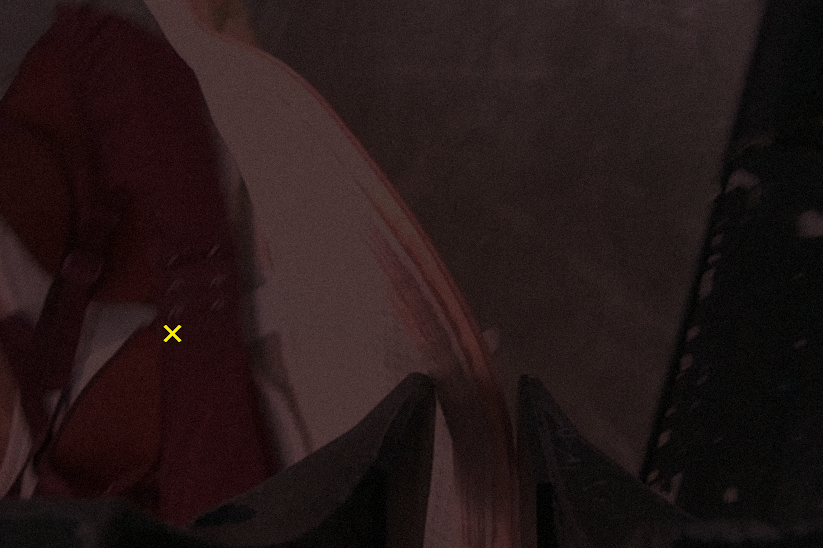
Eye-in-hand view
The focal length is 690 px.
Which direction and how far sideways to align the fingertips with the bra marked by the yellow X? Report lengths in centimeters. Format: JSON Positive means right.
{"right_cm": -13.7}
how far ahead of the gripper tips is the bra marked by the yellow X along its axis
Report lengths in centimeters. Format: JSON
{"answer_cm": 9.5}
